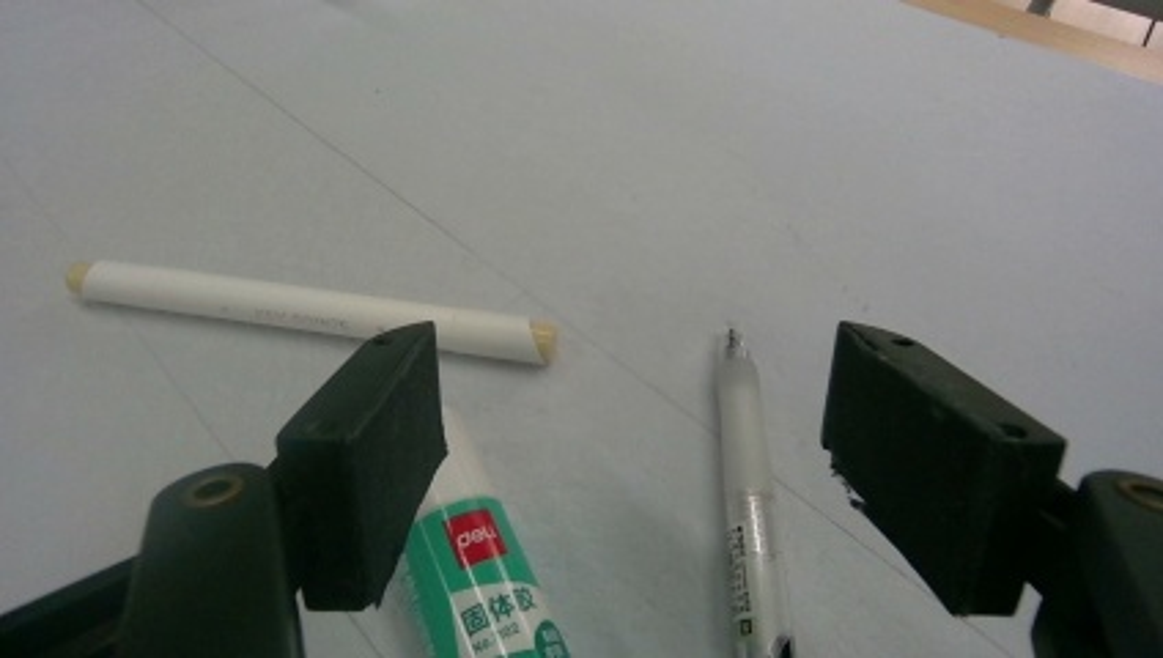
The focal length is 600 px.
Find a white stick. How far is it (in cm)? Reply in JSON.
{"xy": [308, 311], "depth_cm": 16.9}
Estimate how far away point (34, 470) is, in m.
0.148
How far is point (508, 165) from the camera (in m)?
0.229
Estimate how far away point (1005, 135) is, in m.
0.251
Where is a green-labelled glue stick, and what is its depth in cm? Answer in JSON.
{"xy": [489, 577], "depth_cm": 11.1}
